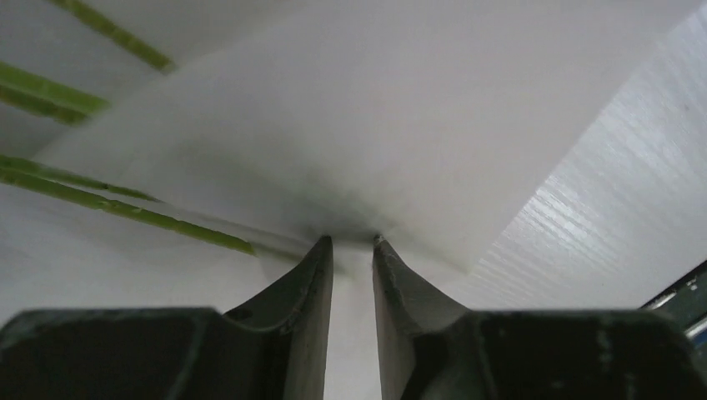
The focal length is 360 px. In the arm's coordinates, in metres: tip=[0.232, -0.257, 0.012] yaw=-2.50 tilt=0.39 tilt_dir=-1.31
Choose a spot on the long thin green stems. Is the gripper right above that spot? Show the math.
Long thin green stems: pixel (125, 208)
Going straight down, the gripper lands at: (351, 243)
Error right in the image ≈ -0.081 m
Error up in the image ≈ 0.025 m
Image right, in the arm's axes = (cos(yaw), sin(yaw)) = (cos(-2.50), sin(-2.50)) = (-0.801, -0.598)
Image up, in the arm's axes = (-sin(yaw), cos(yaw)) = (0.598, -0.801)
Move = error right × image right + error up × image up = -0.081 × (-0.801, -0.598) + 0.025 × (0.598, -0.801) = (0.080, 0.028) m
Goal = tip + move = (0.232, -0.257) + (0.080, 0.028) = (0.312, -0.229) m
Length of the move = √(0.080² + 0.028²) = 0.085 m
Lined up (within 0.02 m)? 0.085 ≥ 0.02, so no
